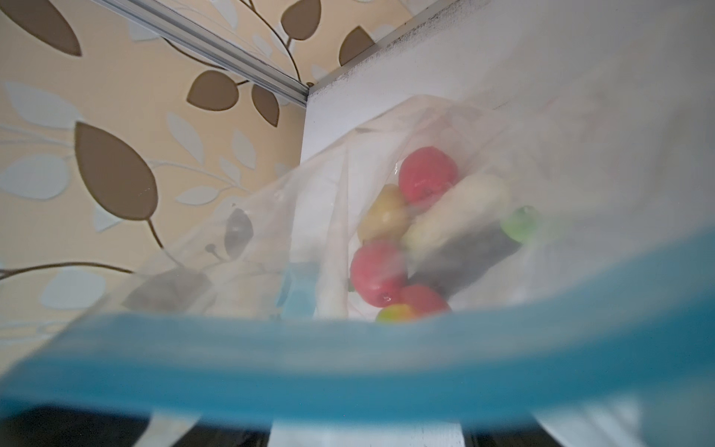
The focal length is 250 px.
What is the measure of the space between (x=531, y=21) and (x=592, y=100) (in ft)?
0.334

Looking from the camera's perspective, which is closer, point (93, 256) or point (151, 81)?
point (93, 256)

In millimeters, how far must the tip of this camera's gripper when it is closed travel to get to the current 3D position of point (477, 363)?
161

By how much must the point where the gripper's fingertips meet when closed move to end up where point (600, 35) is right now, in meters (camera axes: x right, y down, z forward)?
(0.193, -0.191, 0.112)

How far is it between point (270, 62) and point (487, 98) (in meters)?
0.465

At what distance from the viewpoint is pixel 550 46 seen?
23.1 cm

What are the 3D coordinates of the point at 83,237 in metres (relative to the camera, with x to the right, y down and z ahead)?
(-0.429, 0.028, 0.378)

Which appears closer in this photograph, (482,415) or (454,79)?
(482,415)

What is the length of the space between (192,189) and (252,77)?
25.4cm

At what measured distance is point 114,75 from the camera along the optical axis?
1.315ft

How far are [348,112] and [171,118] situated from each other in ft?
1.053

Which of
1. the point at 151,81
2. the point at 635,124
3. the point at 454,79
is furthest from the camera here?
the point at 151,81

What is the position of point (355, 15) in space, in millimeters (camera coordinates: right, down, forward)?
(-19, -297, 393)

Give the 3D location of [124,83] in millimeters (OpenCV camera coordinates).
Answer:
(-396, -204, 408)

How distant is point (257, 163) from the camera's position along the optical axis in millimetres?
558

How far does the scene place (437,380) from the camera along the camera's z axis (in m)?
0.207

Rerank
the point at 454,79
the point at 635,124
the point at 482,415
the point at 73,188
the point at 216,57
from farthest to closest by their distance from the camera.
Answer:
1. the point at 216,57
2. the point at 73,188
3. the point at 454,79
4. the point at 635,124
5. the point at 482,415

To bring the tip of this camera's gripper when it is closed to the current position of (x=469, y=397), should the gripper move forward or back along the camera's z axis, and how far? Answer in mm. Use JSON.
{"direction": "back", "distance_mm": 20}

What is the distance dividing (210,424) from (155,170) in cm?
51.3

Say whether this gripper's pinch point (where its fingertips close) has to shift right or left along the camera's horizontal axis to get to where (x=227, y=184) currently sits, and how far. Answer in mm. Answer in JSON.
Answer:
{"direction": "left", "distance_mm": 286}

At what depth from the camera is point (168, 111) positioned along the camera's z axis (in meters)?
0.448

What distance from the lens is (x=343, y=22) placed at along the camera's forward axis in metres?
0.410

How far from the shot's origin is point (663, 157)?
0.174m

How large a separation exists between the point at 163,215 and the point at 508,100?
55.0 cm

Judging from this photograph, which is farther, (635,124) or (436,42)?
(436,42)

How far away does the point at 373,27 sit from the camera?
0.409 m

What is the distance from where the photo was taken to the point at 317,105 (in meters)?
0.527
